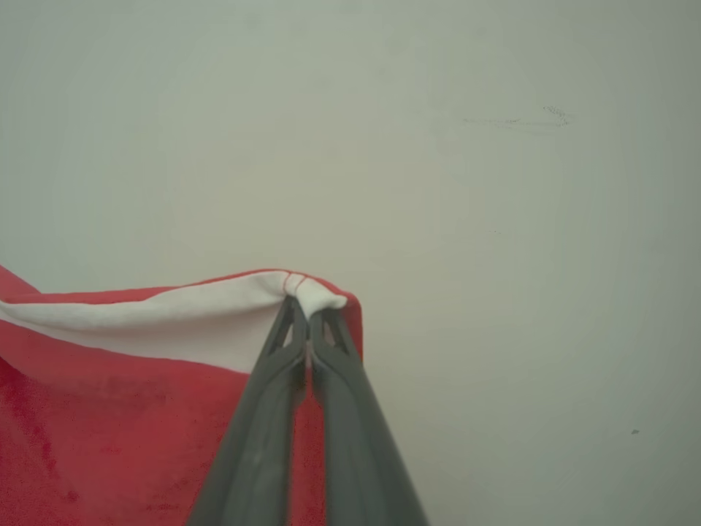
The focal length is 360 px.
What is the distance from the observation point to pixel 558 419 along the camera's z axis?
0.414 meters

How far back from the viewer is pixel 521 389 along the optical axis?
0.412 metres

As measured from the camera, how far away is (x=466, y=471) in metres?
0.423

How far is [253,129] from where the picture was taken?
44.7 centimetres

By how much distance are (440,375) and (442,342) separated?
40 millimetres

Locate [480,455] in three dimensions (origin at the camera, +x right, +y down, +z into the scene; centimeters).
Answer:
(15.8, 23.3, 42.2)

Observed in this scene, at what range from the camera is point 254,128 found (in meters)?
0.446

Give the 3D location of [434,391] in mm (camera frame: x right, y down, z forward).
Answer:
(102, 155, 424)

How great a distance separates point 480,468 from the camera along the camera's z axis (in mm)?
424

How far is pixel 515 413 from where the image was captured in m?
0.415

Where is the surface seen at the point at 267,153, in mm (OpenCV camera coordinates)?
(-104, -138, 448)

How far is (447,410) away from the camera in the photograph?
0.421m

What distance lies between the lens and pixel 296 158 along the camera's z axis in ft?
1.458
